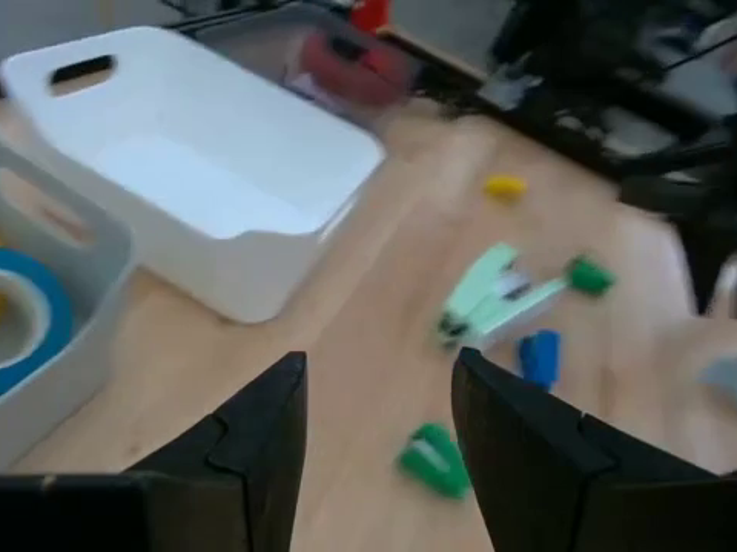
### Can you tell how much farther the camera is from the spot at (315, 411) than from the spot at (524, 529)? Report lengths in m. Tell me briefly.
My estimate is 0.188 m.

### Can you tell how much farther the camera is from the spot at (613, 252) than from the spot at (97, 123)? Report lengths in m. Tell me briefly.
My estimate is 0.198 m.

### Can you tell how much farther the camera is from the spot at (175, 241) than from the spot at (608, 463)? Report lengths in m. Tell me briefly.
My estimate is 0.196 m.

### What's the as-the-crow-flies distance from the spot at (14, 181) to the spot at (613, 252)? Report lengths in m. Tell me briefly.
That's roughly 0.519 m.

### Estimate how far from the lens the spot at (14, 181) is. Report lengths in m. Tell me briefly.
Depth: 0.227 m.

